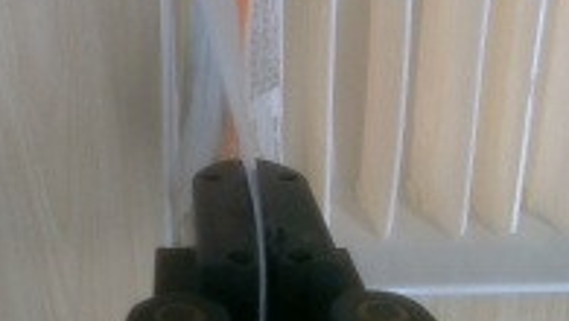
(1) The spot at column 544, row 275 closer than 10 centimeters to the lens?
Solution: no
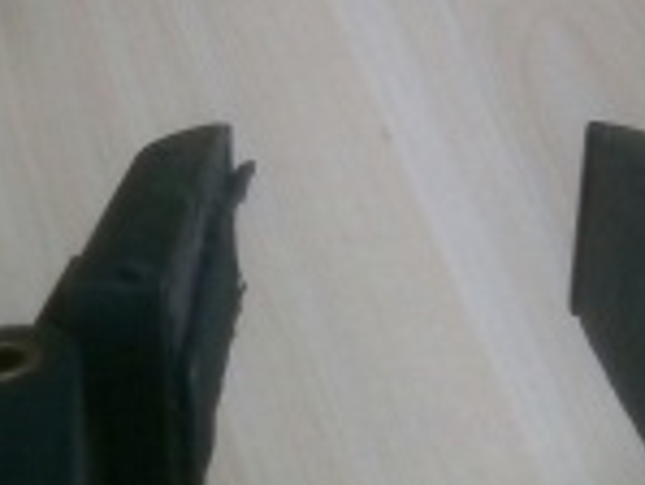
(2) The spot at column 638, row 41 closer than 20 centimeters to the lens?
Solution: no
